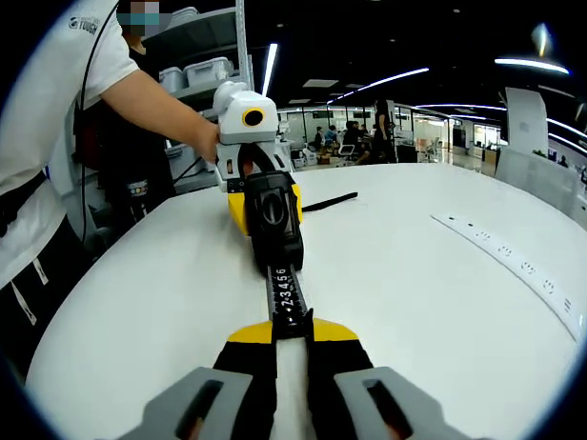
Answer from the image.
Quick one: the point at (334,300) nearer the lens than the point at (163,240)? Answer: yes
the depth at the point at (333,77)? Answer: around 4191 mm
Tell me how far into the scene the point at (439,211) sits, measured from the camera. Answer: around 259 mm
